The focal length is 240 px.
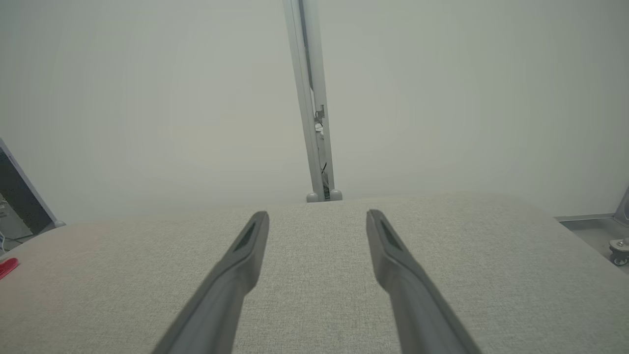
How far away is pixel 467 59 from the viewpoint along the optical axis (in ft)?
1.90

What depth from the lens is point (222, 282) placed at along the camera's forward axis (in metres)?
0.07

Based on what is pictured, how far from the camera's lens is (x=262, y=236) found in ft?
0.31

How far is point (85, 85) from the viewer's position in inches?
25.14

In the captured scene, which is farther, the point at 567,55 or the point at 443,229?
the point at 567,55

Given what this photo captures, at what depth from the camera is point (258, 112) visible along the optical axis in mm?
668

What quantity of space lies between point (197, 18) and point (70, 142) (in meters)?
0.55

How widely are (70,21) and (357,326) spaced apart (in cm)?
92.9

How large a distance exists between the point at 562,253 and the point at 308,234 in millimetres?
332

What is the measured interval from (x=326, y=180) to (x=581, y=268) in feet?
1.94

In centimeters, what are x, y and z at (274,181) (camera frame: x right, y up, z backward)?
(-12.4, 4.8, -76.3)

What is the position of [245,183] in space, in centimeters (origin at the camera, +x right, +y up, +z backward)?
(-21.8, 4.0, -76.8)

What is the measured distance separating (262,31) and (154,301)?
0.61 metres

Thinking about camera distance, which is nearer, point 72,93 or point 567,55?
point 567,55

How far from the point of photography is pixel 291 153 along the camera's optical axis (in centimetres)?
71.9

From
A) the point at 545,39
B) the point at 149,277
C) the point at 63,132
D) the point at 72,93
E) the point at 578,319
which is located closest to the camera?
the point at 578,319

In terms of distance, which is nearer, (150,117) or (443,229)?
(443,229)

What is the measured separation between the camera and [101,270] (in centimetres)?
35.2

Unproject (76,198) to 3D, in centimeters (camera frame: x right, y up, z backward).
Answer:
(-81.8, -0.7, -80.7)

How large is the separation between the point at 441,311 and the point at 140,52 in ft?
2.71

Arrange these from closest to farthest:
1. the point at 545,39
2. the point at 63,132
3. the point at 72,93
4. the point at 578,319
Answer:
the point at 578,319 → the point at 545,39 → the point at 72,93 → the point at 63,132

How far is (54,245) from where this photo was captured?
455mm

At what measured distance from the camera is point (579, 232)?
2.517 feet
